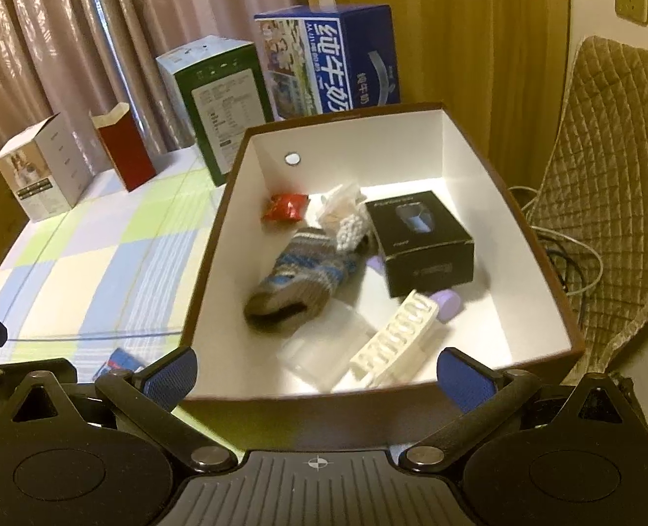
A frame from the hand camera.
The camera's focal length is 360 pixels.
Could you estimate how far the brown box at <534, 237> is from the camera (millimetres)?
I'd say 236 millimetres.
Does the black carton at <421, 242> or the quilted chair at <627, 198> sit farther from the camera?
The quilted chair, I'd say.
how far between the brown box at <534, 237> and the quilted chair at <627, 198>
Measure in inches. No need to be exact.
Around 17 inches, point to point.
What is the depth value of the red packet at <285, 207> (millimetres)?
Close to 446 millimetres.
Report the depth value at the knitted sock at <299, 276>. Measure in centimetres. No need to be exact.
That's 34 centimetres.
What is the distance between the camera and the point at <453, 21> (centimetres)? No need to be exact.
Approximately 54 centimetres.
